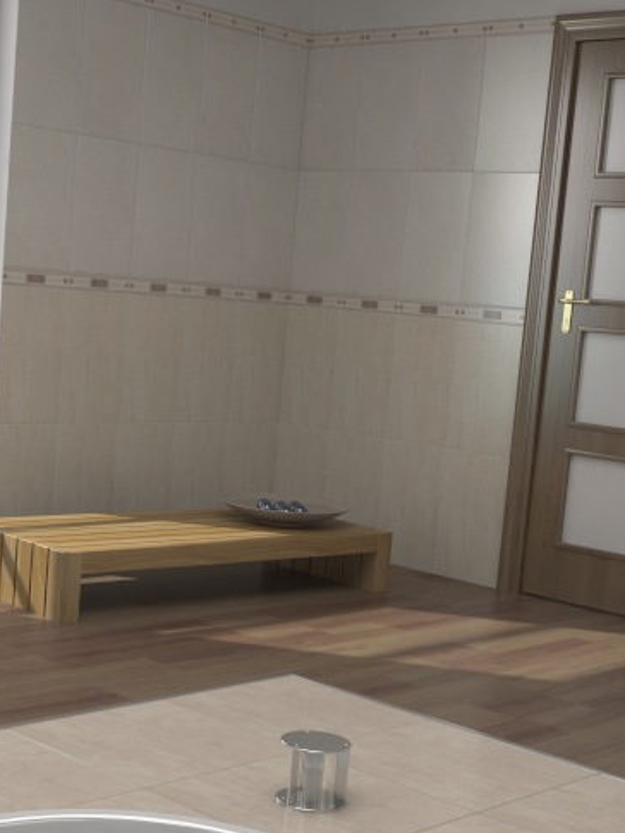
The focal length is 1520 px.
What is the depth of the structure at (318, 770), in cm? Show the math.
Opposite edges: (313, 730), (313, 811)
Physical span ≈ 17.0 cm
Apparent span = 811 - 730 = 81 px
Depth = focal length * physical span / apparent span = 1520 * 17.0 / 81 = 319.0 cm
